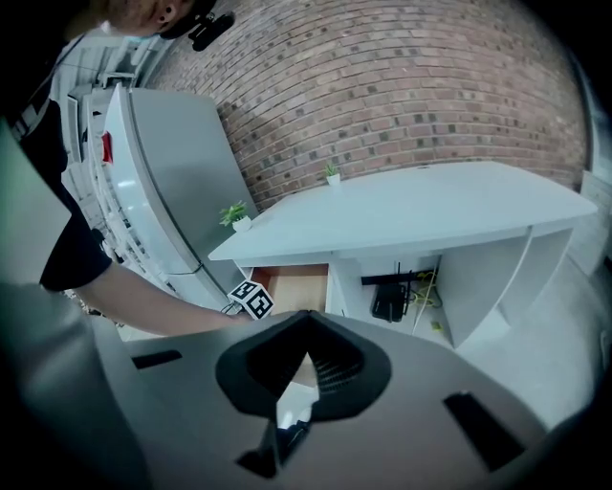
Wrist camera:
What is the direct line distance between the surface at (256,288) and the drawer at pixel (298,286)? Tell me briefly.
Estimated: 8.1 in.
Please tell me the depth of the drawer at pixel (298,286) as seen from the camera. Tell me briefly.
About 19.6 in from the camera.
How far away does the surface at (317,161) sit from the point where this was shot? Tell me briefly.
It's 26.6 in away.
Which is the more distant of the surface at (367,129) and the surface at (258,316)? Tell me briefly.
The surface at (367,129).
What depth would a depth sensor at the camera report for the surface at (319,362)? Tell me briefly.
Close to 3.4 in.
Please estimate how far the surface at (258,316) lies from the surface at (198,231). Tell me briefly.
Around 16.9 in, point to point.
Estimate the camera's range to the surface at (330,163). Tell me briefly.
Its depth is about 26.2 in.
